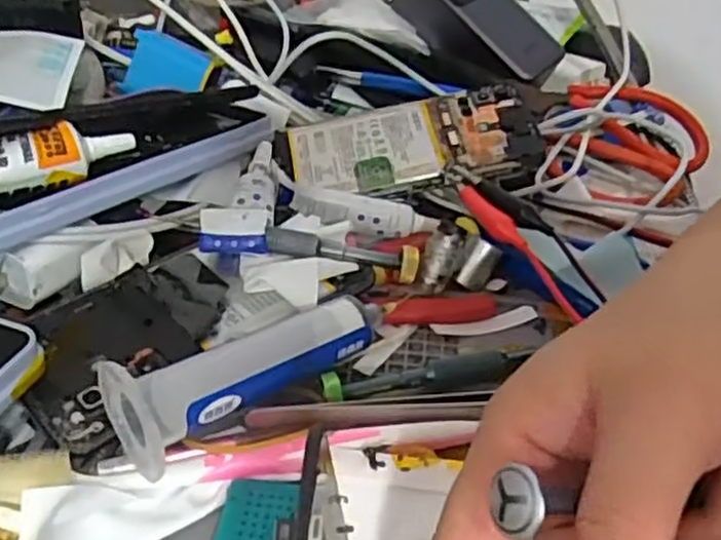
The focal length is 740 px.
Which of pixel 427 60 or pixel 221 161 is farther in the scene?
pixel 427 60

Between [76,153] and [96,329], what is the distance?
85mm

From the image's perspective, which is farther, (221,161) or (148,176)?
(221,161)

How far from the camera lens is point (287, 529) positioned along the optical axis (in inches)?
9.66

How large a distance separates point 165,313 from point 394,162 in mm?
160

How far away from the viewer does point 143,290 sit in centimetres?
32.4

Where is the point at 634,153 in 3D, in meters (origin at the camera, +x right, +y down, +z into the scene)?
(0.179, -0.076, 0.486)

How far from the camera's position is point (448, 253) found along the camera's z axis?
14.03 inches

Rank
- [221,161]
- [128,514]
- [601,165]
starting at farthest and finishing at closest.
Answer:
[601,165] > [221,161] > [128,514]

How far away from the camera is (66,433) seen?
26.5 cm

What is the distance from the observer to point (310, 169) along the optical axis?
41.6 cm

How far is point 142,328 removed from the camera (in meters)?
0.306

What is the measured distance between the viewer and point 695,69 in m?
0.936

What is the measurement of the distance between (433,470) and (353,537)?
0.040m

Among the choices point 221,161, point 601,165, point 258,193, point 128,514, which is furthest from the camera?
point 601,165

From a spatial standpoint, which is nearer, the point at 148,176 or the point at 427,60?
the point at 148,176

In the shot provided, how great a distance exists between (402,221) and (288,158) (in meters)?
0.084

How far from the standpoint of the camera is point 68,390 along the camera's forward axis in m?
0.279

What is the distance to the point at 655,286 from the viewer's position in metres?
0.220

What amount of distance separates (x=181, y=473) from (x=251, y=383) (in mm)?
40

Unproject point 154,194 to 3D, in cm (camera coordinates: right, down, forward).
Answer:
(-10.4, -3.8, 37.4)

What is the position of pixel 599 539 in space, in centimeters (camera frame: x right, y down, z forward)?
(5.7, 6.4, 17.7)
